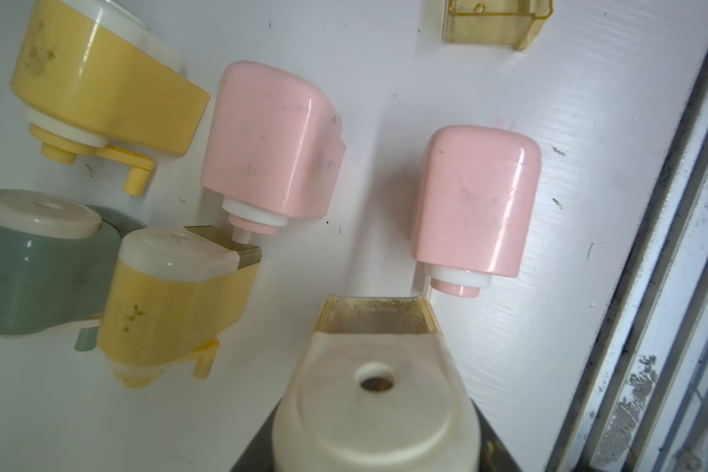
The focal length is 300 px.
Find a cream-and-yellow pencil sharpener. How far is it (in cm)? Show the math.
Location: (100, 86)
Edge pixels: (72, 162), (137, 18)
Span in pixels = sqrt((137 - 72)^2 + (162 - 18)^2) = 158 px
True span: about 8.5 cm
Depth = focal length * true span / span in pixels = 300 * 8.5 / 158 = 16.1 cm
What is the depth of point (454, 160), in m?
0.14
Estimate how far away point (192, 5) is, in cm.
21.8
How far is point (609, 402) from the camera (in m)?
0.21
